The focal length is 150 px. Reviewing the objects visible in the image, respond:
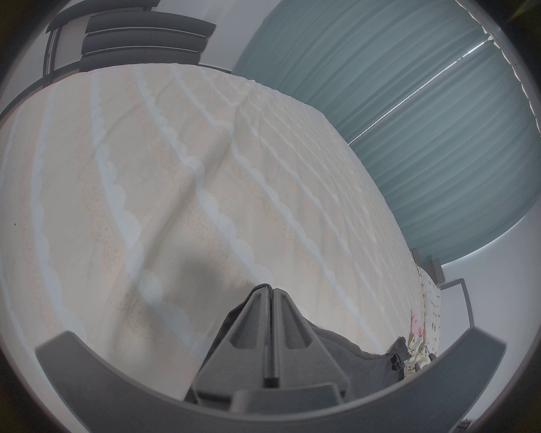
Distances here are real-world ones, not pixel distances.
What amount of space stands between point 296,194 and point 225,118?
0.543 ft

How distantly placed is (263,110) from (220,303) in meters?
0.383

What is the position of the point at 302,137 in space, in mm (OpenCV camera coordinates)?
(90, -217, 367)

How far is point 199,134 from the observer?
15.6 cm

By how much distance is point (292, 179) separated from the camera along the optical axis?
0.234 m

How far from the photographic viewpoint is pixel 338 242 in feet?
0.774

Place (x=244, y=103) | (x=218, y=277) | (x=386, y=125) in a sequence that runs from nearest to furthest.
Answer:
(x=218, y=277) → (x=244, y=103) → (x=386, y=125)

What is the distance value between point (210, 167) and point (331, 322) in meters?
0.234

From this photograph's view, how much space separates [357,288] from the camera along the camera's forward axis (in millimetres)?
217

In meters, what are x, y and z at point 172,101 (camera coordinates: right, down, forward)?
(-0.141, -0.168, 0.153)

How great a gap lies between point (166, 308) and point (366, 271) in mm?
332

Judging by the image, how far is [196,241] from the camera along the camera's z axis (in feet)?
0.363

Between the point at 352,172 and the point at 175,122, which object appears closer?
the point at 175,122

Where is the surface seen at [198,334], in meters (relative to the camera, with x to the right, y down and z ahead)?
(-0.051, 0.084, 0.081)

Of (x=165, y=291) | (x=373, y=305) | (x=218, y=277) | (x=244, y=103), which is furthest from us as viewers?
(x=244, y=103)

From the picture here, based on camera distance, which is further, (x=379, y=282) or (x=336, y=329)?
(x=379, y=282)

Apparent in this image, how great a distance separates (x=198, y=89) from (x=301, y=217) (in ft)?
0.973

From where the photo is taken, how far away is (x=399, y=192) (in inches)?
42.58

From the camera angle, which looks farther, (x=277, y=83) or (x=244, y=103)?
(x=277, y=83)

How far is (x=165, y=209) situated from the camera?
0.103 meters

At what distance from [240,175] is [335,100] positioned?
153.2cm

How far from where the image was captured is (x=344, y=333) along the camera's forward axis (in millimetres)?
156

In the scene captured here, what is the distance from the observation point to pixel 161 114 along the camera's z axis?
134mm
